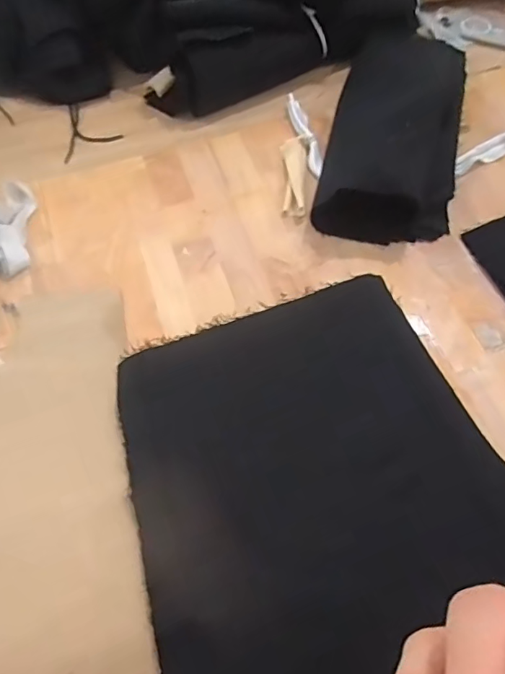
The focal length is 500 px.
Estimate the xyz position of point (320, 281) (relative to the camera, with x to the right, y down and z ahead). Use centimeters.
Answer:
(8.5, -6.9, 62.7)

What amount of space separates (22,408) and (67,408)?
0.158ft

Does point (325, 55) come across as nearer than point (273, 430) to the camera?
No

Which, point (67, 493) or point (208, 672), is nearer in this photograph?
point (208, 672)

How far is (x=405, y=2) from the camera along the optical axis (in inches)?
34.87

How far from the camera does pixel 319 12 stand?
0.823 m

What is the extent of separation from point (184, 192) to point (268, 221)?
0.134 metres

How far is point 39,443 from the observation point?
20.95 inches

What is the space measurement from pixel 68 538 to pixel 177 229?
405 millimetres

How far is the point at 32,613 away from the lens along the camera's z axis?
1.454ft

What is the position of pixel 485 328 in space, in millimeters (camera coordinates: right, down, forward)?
(271, -10, 588)

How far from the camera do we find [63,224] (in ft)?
2.294

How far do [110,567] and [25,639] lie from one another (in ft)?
0.279

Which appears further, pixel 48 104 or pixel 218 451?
pixel 48 104

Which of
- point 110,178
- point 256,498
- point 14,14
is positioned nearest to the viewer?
point 256,498

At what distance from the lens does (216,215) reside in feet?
2.299

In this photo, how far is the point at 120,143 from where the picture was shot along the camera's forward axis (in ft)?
2.630

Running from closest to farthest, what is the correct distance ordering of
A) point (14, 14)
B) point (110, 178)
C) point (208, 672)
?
point (208, 672), point (110, 178), point (14, 14)

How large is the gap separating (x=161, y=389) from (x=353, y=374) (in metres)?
0.193

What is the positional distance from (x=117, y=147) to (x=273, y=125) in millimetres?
248

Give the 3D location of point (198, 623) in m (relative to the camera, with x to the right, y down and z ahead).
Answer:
(-0.048, 0.254, 0.447)

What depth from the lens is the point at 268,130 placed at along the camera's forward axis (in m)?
0.791

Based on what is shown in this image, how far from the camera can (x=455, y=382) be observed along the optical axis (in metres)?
0.553
